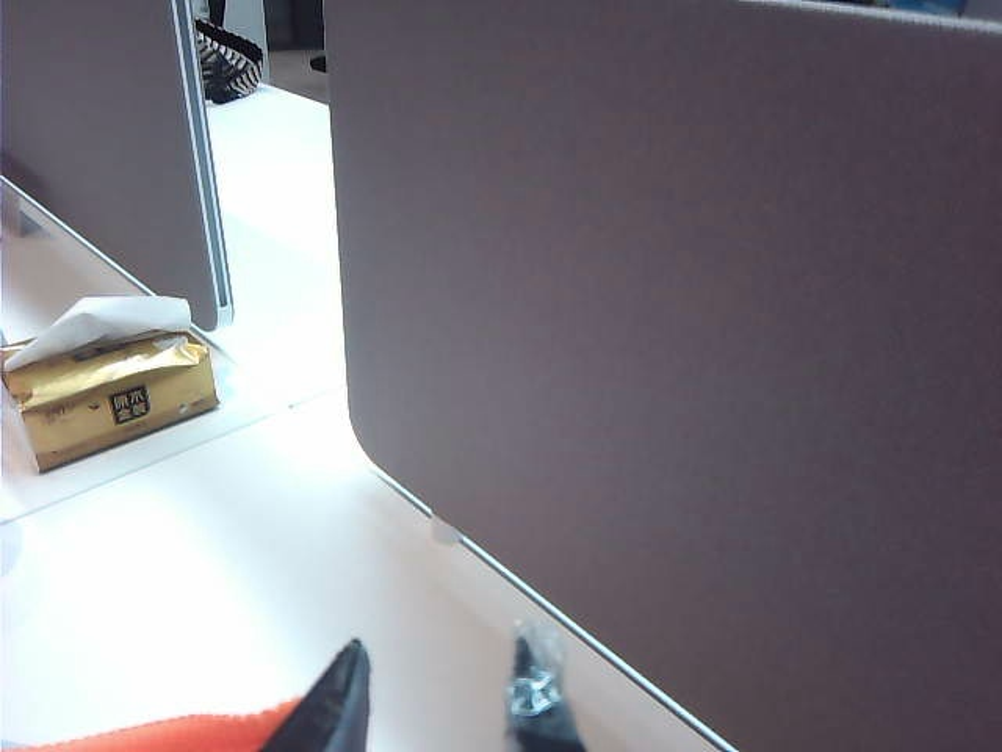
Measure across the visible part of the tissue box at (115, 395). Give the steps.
Physical span ~ 7.1 cm
Endpoints: (99, 349), (131, 437)
Span in pixels = sqrt((131 - 99)**2 + (437 - 349)**2) = 94 px
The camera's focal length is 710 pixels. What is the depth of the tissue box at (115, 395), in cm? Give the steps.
Depth = focal length * physical span / span in pixels = 710 * 7.1 / 94 = 53.6 cm
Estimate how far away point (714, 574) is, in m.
0.322
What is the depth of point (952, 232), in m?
0.210
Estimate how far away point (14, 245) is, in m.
0.854
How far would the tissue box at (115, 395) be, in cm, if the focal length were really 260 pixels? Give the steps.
Depth = focal length * physical span / span in pixels = 260 * 7.1 / 94 = 19.6 cm
